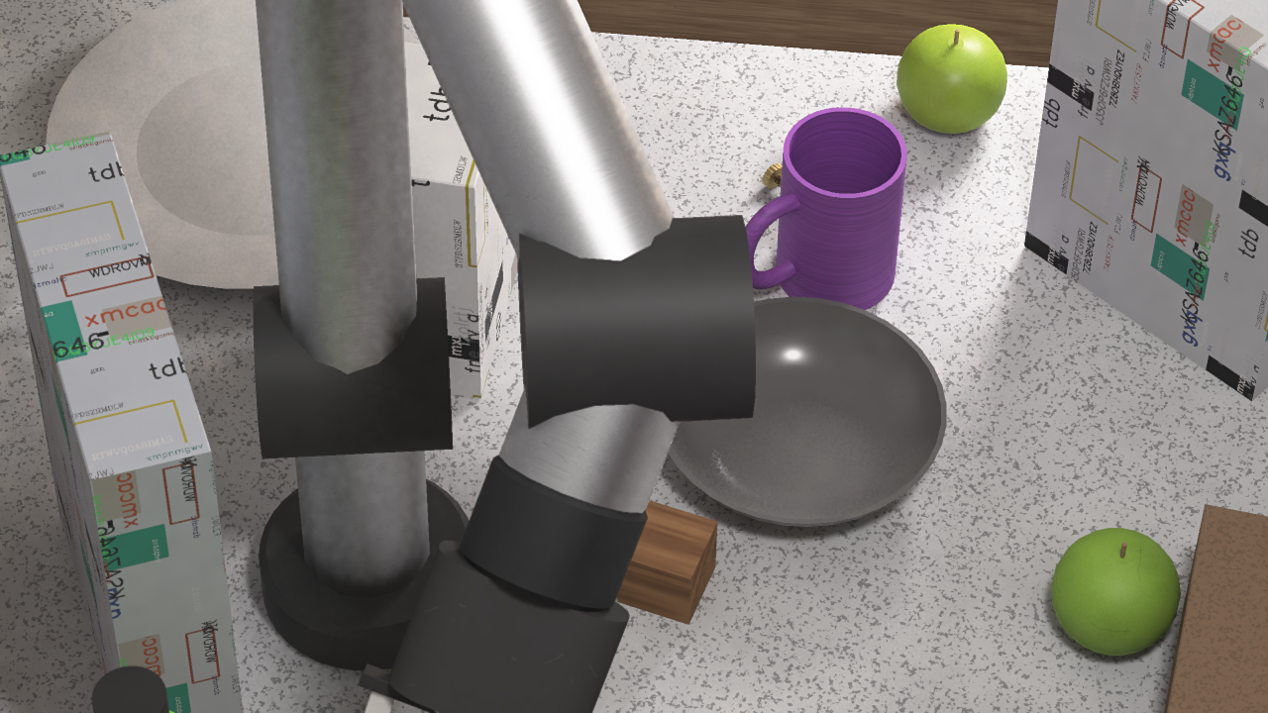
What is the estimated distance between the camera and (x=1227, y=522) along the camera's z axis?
1.842 meters

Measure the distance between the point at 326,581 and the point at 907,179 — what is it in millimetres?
440

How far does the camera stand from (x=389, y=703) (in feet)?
5.036

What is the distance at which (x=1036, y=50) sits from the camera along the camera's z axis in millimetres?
2543

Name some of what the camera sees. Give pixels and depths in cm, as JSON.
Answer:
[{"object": "cube", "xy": [671, 563], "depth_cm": 188.4}]

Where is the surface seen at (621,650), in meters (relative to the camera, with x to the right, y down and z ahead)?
(-0.006, 0.149, 1.897)

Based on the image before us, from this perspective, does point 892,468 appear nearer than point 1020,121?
Yes

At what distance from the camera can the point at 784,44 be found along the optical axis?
2.563 metres

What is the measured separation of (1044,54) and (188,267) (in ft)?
2.440

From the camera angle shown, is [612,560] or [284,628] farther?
[284,628]

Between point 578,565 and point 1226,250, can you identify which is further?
point 1226,250

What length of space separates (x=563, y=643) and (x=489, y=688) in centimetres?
3.5

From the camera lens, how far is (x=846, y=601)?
1.918m

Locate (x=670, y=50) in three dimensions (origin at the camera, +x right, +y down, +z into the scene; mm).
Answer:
(21, -177, 2168)

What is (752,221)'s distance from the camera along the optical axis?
198.1 cm

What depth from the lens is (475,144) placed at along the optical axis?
1496 millimetres

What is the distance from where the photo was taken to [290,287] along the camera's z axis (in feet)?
5.652

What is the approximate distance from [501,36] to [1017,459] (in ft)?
1.940
